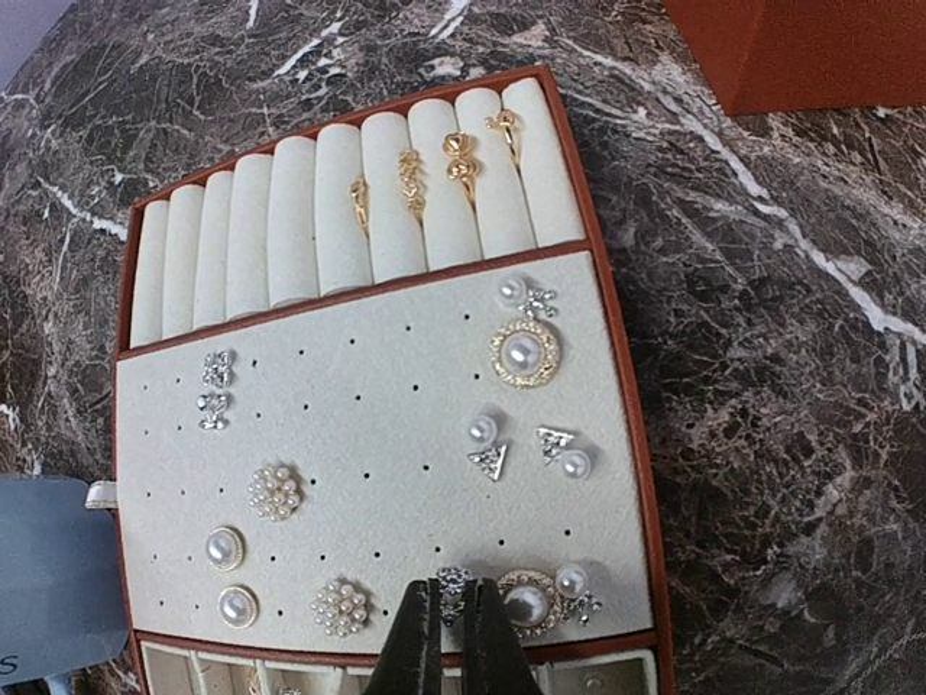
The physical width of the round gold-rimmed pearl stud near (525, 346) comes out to 0.6 inches.
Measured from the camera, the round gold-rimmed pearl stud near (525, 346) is 4.3 inches away.
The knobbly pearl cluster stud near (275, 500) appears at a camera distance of 4.5 inches.
